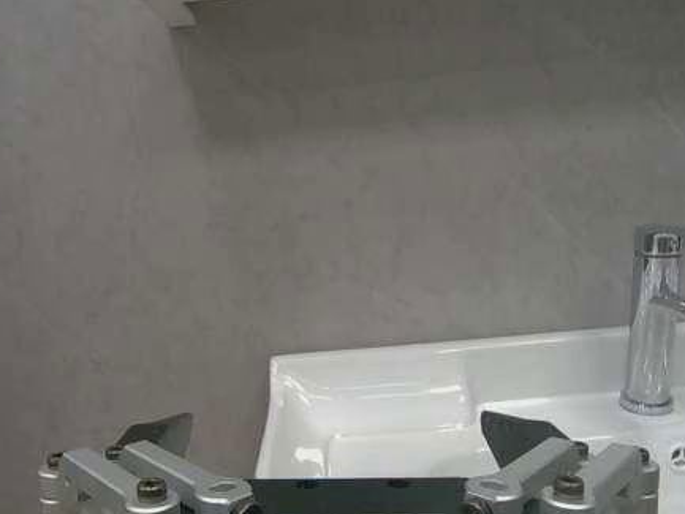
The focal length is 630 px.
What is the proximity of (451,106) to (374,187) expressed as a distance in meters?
0.116

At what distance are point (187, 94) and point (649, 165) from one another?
1.636 feet

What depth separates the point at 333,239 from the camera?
0.686 meters

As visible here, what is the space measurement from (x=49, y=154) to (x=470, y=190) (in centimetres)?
45.5

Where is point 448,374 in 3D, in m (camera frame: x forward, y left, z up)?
(0.679, -0.114, -0.127)

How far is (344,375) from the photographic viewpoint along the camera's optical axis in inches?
26.50

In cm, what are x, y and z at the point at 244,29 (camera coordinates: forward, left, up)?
(64.9, 10.2, 23.5)

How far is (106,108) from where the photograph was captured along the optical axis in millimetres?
655

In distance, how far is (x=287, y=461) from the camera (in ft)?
1.806

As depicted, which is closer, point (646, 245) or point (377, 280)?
point (646, 245)

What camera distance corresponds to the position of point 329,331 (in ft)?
2.303

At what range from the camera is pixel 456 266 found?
2.290 feet

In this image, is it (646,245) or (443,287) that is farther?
(443,287)

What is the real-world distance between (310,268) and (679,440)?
0.402 m

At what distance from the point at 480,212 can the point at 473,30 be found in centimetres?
18.8

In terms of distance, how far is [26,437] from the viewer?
27.79 inches

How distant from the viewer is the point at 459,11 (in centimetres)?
65.7

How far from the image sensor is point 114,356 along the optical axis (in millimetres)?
696

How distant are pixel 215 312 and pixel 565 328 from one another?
1.291ft

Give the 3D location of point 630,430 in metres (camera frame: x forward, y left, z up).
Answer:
(0.619, -0.281, -0.171)
